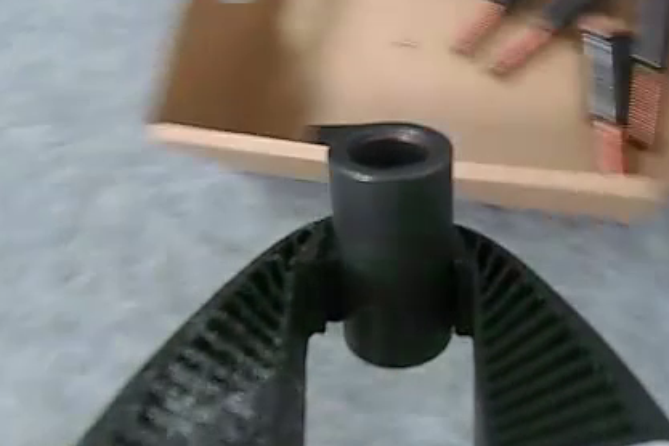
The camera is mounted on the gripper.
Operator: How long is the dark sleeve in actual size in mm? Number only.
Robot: 43
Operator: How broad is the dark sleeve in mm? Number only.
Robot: 20
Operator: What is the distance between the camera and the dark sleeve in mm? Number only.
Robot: 112
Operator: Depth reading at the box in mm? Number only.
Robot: 329
